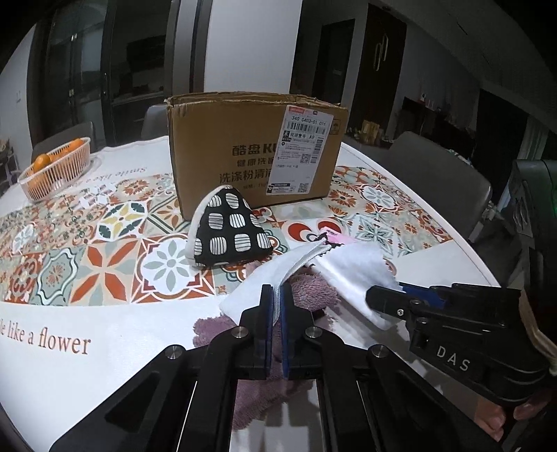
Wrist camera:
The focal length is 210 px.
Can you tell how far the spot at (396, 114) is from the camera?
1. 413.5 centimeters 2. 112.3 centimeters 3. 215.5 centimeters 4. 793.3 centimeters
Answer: 3
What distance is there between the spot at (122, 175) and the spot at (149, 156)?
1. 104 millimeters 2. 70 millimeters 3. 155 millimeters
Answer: 1
